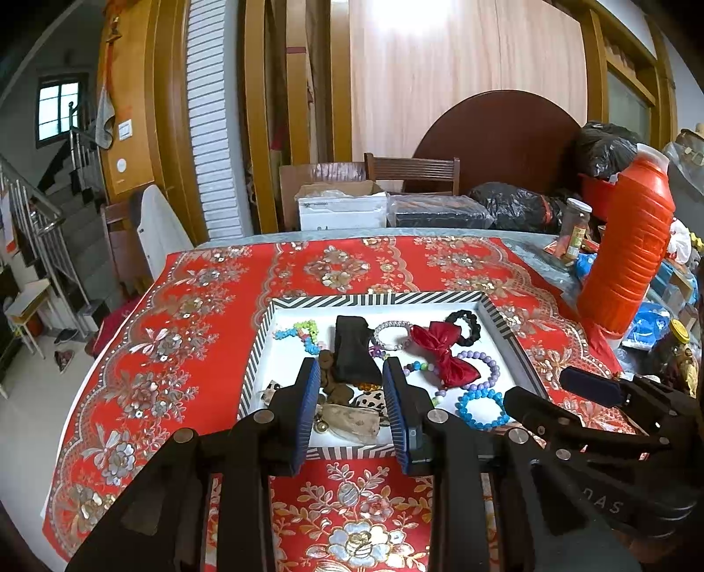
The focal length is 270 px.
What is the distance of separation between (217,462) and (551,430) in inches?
5.55

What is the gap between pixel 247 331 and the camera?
0.385 metres

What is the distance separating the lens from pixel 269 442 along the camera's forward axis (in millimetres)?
71

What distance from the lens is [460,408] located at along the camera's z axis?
0.263 metres

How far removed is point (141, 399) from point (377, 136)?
48.87 inches

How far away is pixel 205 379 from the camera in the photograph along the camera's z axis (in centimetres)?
30.7

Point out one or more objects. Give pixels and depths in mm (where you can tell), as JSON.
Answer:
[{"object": "leopard bow", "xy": [370, 403]}, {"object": "striped-rim tray", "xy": [374, 300], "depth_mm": 396}, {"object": "black scrunchie", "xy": [473, 326], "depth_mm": 371}, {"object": "glass jar", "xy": [577, 229]}, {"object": "blue bead bracelet", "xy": [462, 405]}, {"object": "purple bead bracelet", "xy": [496, 370]}]

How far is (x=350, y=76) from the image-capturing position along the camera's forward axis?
2.652 ft

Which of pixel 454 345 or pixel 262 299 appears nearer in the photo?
pixel 454 345

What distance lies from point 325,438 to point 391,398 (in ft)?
0.626

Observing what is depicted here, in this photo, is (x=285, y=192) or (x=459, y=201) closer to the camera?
(x=459, y=201)

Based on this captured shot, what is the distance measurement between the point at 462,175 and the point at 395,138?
353 mm

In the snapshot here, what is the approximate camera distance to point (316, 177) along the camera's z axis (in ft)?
3.303

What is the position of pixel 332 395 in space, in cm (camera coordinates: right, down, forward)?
(-2.1, 10.5, 27.2)

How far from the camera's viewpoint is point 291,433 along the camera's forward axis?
75 millimetres

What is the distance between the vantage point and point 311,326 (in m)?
0.382

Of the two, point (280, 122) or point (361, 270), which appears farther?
point (280, 122)

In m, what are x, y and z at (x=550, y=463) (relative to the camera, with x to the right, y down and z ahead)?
(0.053, 0.045, 0.047)
